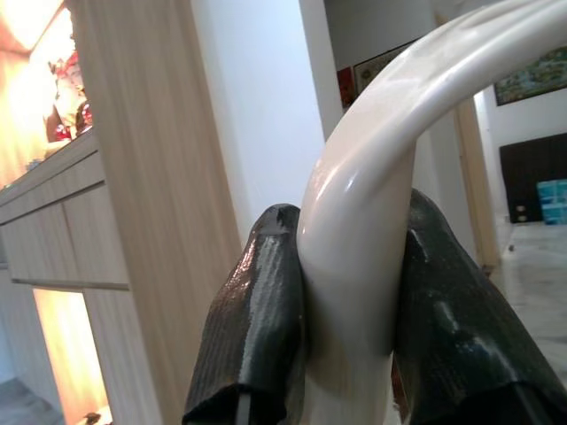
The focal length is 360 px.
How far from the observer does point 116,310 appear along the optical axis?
978 millimetres

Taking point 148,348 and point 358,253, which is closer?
point 358,253

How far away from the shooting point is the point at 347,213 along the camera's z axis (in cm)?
6.0

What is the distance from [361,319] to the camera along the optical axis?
0.220ft

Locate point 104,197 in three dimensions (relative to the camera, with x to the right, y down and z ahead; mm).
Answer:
(-479, -19, 953)

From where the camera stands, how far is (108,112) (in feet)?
3.27

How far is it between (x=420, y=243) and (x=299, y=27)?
1.01 meters

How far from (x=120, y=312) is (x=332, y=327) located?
1048 mm

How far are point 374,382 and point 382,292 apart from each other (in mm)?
23

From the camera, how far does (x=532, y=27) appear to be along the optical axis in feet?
0.24

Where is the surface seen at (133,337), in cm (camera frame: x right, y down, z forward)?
(-41.2, 36.1, 96.9)

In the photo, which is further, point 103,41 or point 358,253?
point 103,41

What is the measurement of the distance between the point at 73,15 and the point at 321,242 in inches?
45.90

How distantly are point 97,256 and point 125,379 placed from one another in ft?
1.21

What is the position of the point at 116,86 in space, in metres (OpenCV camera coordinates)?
(-0.479, -0.338, 1.019)

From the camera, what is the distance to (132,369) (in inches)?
38.91

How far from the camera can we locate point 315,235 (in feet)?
0.21

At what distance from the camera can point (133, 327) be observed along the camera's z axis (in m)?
0.97

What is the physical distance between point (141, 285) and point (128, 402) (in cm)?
36.8

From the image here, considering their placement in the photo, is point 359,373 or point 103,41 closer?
point 359,373

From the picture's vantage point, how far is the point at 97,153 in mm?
958
